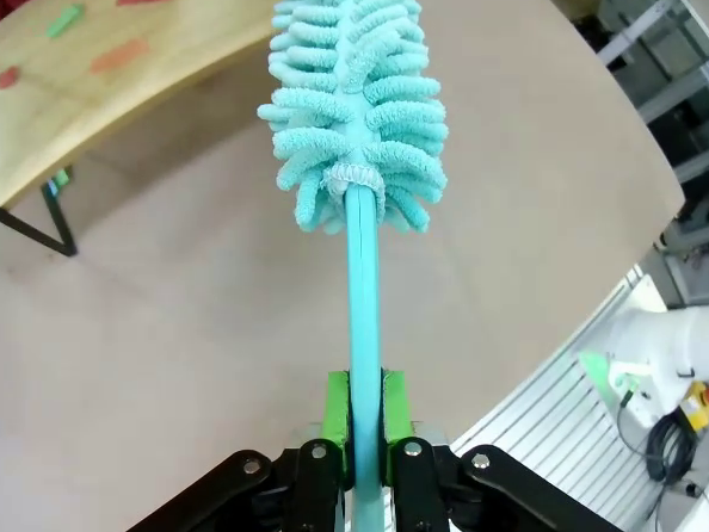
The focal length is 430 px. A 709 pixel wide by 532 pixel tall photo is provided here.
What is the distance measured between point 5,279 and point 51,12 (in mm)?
289

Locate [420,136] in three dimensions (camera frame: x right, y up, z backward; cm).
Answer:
(2.2, 4.3, -13.9)

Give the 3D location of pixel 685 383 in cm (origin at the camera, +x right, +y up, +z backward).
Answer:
(54.9, -19.2, -54.8)

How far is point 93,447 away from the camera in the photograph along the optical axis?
36.5cm

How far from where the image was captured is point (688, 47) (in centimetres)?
213.9

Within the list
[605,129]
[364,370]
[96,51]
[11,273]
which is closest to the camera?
[364,370]

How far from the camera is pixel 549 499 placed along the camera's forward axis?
83 millimetres

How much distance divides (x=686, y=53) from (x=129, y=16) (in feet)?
11.052

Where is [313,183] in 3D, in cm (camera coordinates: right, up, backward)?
(-1.3, 2.6, -13.5)

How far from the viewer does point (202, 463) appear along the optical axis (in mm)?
386

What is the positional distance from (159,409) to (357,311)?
13.83 inches

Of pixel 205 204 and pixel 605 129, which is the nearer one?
pixel 205 204

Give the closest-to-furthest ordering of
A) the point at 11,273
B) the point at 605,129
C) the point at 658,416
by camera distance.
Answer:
the point at 11,273 → the point at 605,129 → the point at 658,416

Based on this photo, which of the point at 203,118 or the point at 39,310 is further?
the point at 203,118

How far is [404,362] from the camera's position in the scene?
1.454 ft

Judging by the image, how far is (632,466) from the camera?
632 mm

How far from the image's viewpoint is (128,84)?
274 millimetres

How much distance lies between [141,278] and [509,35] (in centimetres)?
59.6

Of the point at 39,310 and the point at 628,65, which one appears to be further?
the point at 628,65

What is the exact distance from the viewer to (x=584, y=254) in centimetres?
51.3

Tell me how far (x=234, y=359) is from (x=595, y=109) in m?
0.614

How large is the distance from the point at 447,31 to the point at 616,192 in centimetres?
33.5

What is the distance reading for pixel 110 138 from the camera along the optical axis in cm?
42.5
